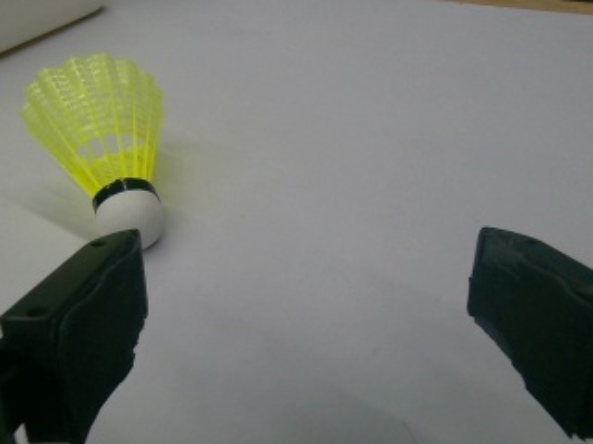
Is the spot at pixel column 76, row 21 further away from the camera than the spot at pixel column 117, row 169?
yep
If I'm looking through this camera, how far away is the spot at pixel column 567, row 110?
It's roughly 239 millimetres from the lens.
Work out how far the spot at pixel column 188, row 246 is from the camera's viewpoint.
Around 172 millimetres.
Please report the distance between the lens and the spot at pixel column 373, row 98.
Close to 253 millimetres.
